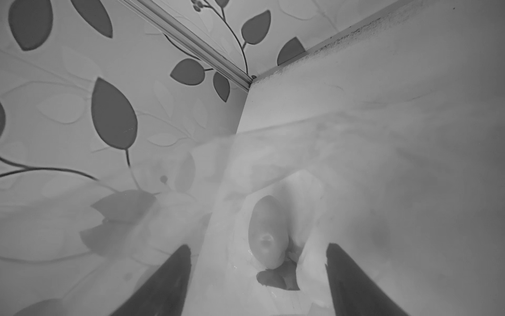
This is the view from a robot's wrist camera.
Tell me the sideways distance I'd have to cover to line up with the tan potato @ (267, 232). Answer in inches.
Something like 0.6 inches right.
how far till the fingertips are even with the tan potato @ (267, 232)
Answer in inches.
4.2 inches forward.
